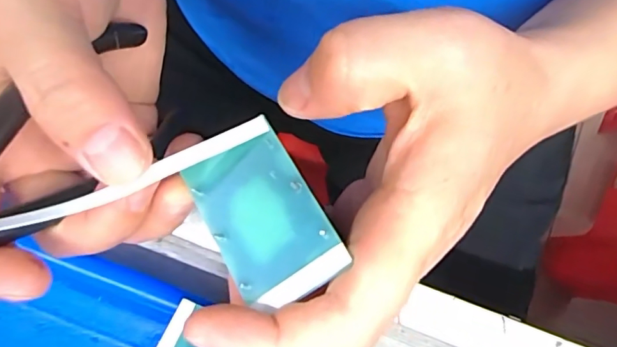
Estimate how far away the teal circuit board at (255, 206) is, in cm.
13.3
